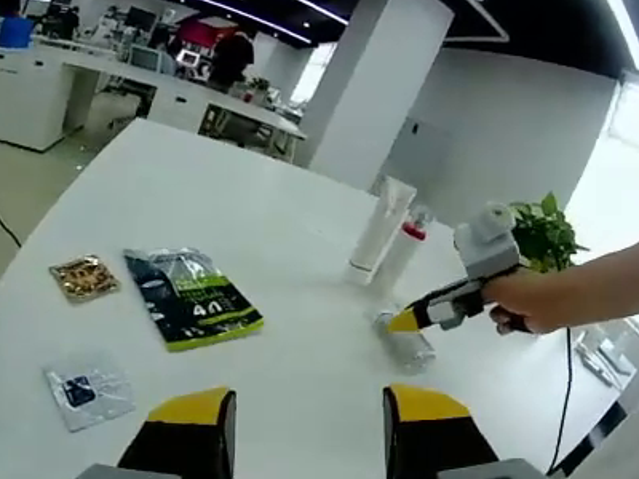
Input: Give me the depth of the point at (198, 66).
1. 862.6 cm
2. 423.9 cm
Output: 2
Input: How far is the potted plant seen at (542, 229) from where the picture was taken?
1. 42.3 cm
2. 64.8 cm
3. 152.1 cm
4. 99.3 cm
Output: 4
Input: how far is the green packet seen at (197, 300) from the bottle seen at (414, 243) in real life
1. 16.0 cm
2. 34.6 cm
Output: 2
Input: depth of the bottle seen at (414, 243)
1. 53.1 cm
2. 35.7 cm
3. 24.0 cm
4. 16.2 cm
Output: 1
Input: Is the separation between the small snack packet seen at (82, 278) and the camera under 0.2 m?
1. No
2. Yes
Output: 1
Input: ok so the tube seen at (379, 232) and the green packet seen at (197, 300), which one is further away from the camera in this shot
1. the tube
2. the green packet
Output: 1
